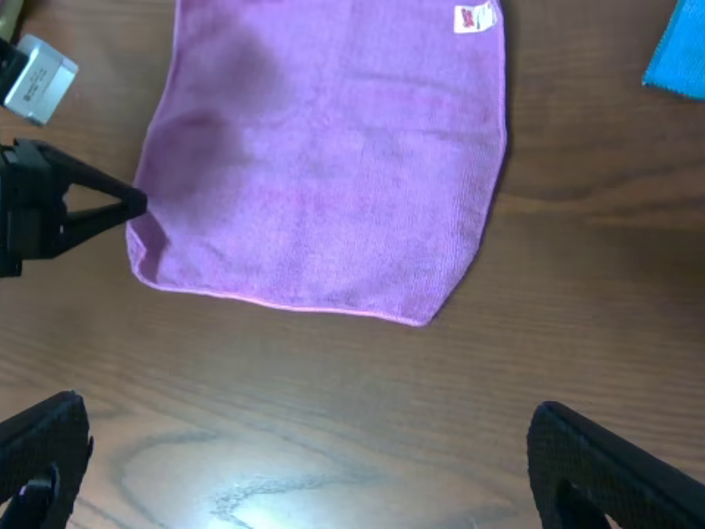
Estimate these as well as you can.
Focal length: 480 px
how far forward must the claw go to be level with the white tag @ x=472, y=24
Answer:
Estimated 33.5 centimeters.
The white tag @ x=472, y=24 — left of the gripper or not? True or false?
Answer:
false
